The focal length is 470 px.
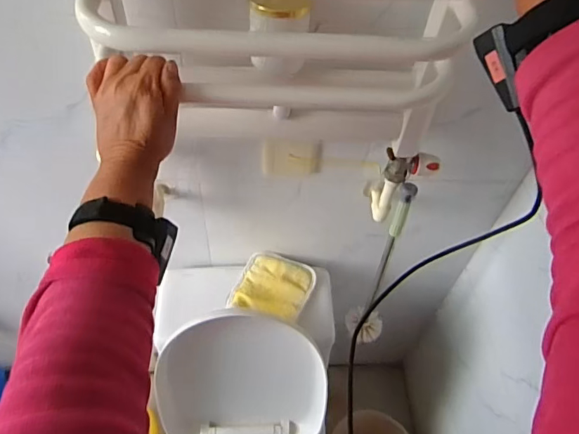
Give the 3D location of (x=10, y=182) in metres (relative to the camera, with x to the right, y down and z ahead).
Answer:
(-0.483, -0.059, 0.813)

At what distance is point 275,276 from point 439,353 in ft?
2.130

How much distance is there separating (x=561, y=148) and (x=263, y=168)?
53.9 centimetres

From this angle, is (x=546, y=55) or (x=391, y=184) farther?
(x=391, y=184)

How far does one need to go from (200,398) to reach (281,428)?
20.7 cm

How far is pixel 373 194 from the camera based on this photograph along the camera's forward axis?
853 mm

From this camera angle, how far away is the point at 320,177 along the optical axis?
99.4cm

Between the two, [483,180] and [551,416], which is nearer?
[551,416]

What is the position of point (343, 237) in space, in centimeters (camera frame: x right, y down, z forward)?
(12.2, 4.6, 104.6)

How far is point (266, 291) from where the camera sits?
3.244ft

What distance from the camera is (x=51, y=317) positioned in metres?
0.340

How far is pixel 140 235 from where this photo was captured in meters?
0.428

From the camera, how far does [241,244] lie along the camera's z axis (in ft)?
3.397

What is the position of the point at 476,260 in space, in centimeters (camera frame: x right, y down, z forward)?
(41.4, 9.7, 103.7)

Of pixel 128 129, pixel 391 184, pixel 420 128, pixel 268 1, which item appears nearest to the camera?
pixel 128 129

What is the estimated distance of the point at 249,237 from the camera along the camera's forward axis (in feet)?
3.398

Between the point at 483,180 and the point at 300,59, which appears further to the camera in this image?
the point at 483,180

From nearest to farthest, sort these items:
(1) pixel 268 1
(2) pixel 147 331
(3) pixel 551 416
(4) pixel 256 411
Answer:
(3) pixel 551 416 < (2) pixel 147 331 < (1) pixel 268 1 < (4) pixel 256 411

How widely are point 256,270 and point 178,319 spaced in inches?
7.80

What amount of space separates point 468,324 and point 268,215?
1.712ft

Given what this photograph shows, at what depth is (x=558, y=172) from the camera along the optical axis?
312 millimetres

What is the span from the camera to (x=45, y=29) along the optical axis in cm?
71.1

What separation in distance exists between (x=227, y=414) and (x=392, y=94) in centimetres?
79.5
